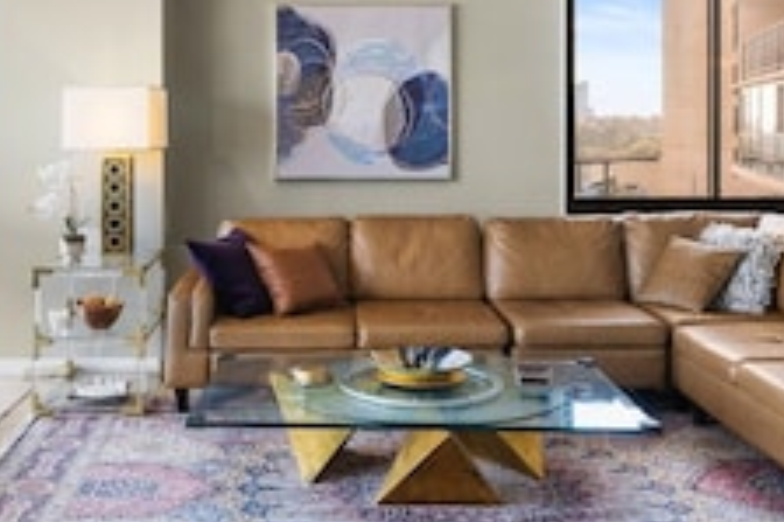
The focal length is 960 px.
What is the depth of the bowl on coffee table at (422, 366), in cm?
334.5
